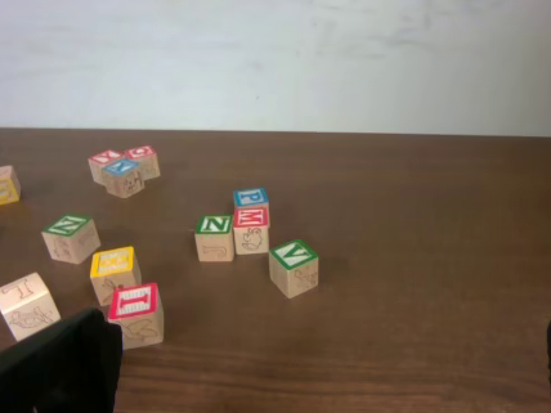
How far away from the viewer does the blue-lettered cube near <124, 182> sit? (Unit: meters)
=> 0.456 meters
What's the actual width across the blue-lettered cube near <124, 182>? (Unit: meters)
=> 0.039 meters
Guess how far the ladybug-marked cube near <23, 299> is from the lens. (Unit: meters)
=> 0.290 meters
